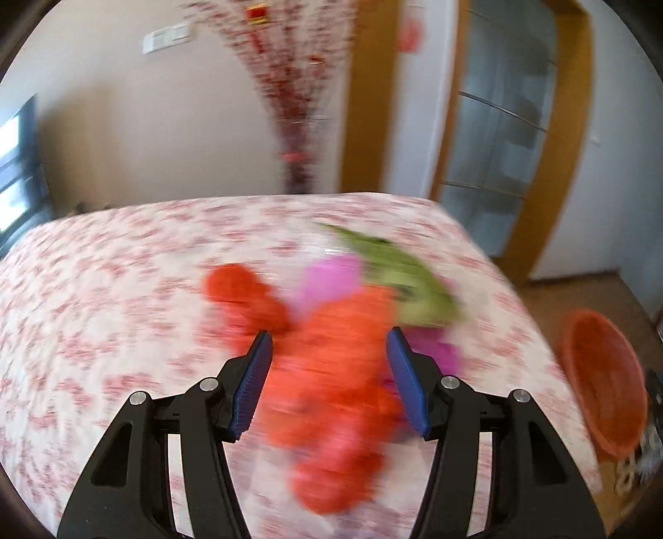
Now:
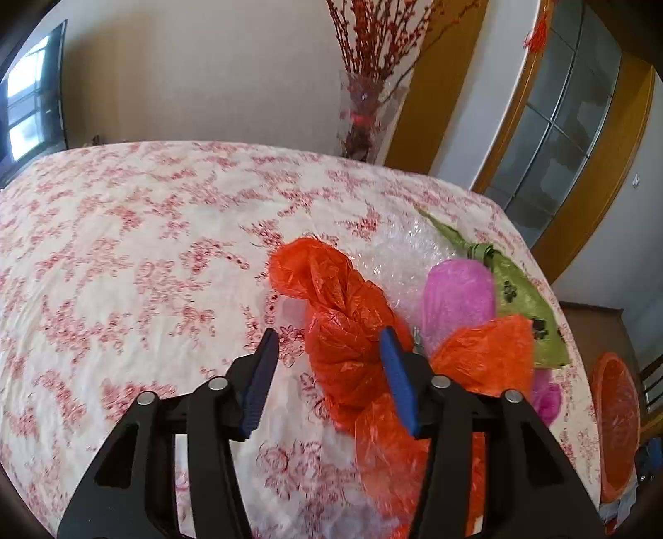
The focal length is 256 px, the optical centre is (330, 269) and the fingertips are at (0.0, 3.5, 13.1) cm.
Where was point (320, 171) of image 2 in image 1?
[257, 210]
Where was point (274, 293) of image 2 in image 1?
[217, 306]
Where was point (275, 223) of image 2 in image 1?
[219, 258]
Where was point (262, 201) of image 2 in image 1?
[210, 243]
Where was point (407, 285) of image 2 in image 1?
[317, 289]
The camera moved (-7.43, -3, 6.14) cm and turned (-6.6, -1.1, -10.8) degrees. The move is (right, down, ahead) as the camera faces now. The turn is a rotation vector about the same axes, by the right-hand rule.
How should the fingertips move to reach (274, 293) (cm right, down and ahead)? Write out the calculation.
In image 1: (217, 306)
Lens distortion: too large to triangulate
Depth by eye ≈ 18.4 cm
Right of the camera = (x - centre x) * depth / focal length = (274 - 330) * 18.4 / 256 = -4.0 cm
Down from the camera = (y - centre y) * depth / focal length = (293 - 269) * 18.4 / 256 = 1.7 cm
Offset = (right, down, depth) - fingertips = (-4.0, 1.7, 18.4) - (0.0, 3.5, 13.1) = (-4.0, -1.8, 5.3) cm
Between the fingers? no
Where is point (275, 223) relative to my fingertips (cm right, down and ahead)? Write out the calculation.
In image 1: (219, 258)
Lens distortion: too large to triangulate
Depth by eye ≈ 23.7 cm
Right of the camera ≈ -5.3 cm
Down from the camera ≈ -4.3 cm
Offset = (right, down, depth) - fingertips = (-5.3, -4.3, 23.7) - (0.0, 3.5, 13.1) = (-5.3, -7.8, 10.6) cm
Between the fingers? no
